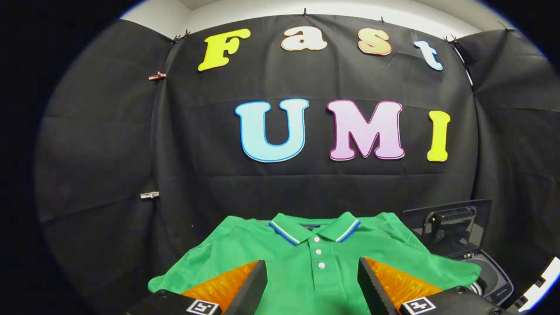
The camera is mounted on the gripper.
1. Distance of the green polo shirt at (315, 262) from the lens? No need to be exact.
Depth: 0.20m.
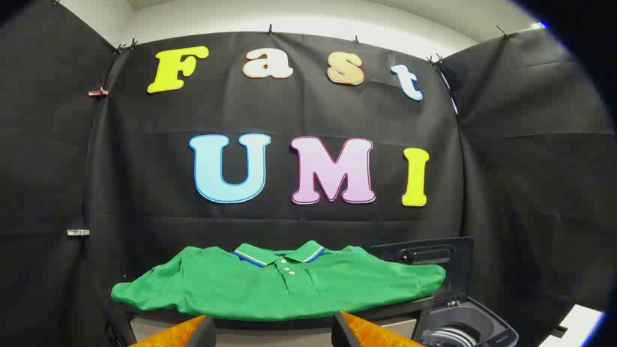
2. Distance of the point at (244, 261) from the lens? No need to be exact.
Depth: 0.38m.
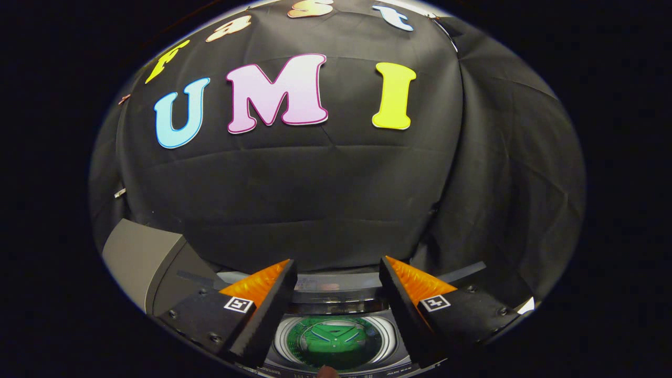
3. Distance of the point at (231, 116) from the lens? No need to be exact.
Depth: 0.44m.
